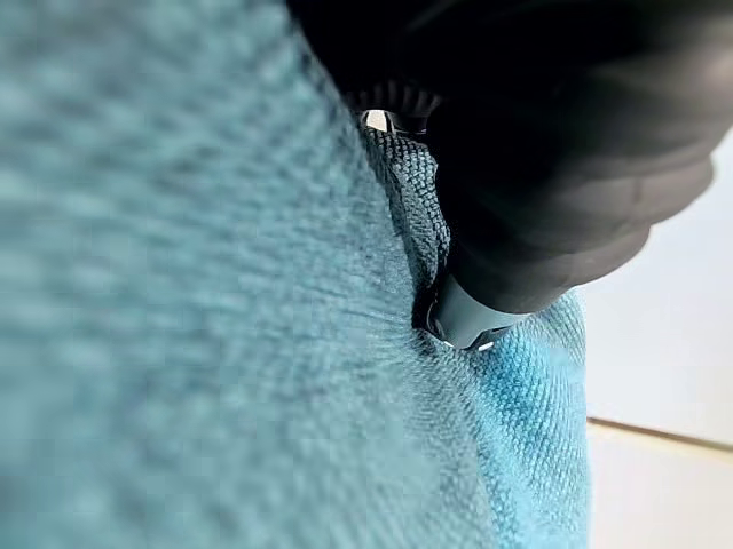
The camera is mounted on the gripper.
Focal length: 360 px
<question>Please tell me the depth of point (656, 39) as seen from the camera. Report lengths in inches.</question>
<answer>about 1.5 in</answer>
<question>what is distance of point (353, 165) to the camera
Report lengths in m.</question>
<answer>about 0.069 m</answer>
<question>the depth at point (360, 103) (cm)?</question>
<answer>about 7.4 cm</answer>
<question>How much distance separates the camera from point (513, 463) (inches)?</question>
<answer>about 3.9 in</answer>
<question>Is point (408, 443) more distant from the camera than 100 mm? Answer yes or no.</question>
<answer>no</answer>
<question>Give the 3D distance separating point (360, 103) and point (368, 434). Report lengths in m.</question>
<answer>about 0.066 m</answer>
